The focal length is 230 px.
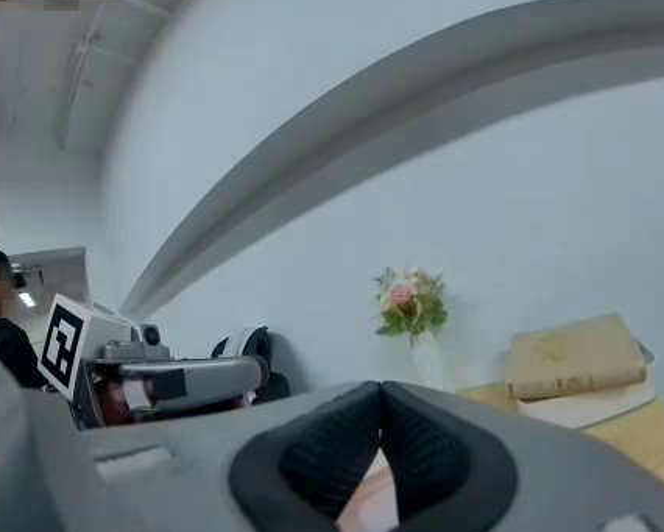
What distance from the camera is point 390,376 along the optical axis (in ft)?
2.041

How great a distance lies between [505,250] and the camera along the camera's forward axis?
1.399 ft

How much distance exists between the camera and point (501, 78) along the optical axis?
0.370 m

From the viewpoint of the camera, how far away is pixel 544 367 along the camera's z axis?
266 millimetres

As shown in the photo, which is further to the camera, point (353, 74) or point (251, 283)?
point (251, 283)

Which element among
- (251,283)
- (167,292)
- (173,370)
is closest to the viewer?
(173,370)

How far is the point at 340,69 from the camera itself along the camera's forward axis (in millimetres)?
413

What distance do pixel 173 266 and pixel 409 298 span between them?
1348 millimetres

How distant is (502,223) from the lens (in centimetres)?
42.4

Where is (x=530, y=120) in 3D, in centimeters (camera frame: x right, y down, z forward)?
(42.3, -33.1, 35.4)

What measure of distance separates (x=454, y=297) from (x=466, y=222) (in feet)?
0.591

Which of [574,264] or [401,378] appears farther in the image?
[401,378]

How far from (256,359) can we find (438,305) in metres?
0.395

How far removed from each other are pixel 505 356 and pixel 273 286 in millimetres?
732

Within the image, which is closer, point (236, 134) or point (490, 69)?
point (490, 69)

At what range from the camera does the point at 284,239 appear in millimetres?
763

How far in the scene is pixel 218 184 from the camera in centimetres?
67.8

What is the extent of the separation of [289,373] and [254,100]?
88.3 cm

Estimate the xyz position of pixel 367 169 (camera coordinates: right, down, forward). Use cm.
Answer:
(8.5, -25.3, 58.3)

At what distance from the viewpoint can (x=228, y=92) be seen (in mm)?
610

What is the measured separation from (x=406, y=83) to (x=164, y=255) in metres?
1.200

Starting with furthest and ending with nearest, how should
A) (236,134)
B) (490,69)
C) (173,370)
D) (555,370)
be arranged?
(236,134) > (490,69) > (555,370) > (173,370)

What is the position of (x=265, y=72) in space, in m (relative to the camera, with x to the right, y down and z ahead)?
(-0.196, -0.504, 0.526)
